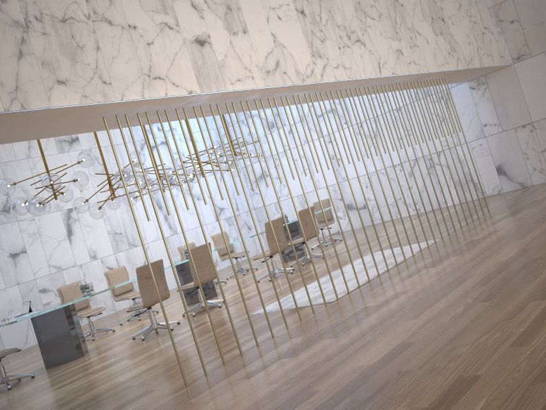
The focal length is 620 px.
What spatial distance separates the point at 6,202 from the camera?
12584mm

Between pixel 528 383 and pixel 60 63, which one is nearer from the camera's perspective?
pixel 528 383

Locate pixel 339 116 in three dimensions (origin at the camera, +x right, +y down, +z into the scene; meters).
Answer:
(0.86, -1.15, 8.11)

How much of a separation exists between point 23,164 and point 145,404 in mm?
9188

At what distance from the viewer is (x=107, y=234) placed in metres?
14.2

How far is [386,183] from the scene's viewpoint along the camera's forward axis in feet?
49.6

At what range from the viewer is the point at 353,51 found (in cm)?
821

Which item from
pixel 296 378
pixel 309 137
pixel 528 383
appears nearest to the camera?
pixel 528 383

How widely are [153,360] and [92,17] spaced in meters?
3.82

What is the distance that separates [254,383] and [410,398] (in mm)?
1599

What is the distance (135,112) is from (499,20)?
951 centimetres

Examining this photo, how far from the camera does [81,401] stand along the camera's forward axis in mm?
6121

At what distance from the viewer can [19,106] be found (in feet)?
14.8

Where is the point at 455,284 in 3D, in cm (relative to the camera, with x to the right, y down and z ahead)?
(178, 77, 614)

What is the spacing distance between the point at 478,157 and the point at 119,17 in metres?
10.1

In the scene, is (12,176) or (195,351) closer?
(195,351)

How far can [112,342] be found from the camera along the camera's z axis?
373 inches

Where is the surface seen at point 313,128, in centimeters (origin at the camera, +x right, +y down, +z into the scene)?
(104, -199, 1614)

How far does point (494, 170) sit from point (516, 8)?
332 centimetres

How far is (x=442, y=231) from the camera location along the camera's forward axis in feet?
34.1

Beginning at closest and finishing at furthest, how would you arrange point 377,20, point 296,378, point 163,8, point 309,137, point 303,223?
point 296,378, point 163,8, point 377,20, point 303,223, point 309,137

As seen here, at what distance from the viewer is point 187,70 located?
19.3ft

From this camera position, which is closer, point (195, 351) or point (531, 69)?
point (195, 351)
